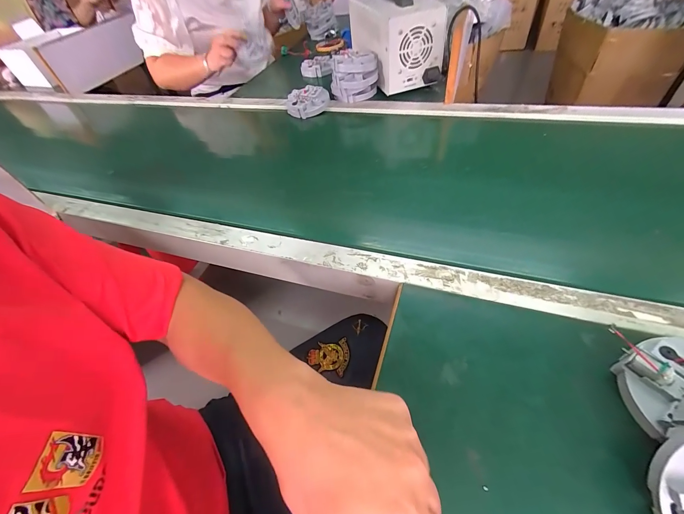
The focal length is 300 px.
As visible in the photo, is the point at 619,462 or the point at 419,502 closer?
the point at 419,502

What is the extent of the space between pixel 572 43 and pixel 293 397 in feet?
6.344

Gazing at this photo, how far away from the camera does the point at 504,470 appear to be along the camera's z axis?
245 mm

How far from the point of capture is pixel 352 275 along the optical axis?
39.8 cm

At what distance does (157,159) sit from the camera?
4.168ft

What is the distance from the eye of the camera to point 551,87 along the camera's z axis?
64.40 inches

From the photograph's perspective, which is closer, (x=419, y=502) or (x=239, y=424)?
(x=419, y=502)

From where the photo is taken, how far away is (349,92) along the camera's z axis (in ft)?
2.299

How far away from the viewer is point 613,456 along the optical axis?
9.46 inches

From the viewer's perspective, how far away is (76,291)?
8.77 inches

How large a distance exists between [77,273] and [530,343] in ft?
1.341

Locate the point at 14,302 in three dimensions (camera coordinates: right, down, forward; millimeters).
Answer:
(-203, 28, 186)

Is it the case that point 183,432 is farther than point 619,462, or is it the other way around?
point 183,432

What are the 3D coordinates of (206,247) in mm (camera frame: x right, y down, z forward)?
(-217, -15, 481)

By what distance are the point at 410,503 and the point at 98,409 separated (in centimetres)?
24.2

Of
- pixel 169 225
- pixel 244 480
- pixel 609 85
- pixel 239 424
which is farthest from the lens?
pixel 609 85

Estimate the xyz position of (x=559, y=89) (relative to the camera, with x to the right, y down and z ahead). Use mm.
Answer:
(1093, -840, 1510)

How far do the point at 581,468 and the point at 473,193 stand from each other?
0.565 metres

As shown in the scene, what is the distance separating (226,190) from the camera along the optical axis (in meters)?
1.314

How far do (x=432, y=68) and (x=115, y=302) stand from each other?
73.9 cm

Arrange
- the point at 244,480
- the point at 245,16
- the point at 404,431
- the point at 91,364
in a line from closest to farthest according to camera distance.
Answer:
1. the point at 404,431
2. the point at 91,364
3. the point at 244,480
4. the point at 245,16

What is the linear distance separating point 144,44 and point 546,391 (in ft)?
4.486

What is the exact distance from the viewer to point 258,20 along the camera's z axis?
3.400ft
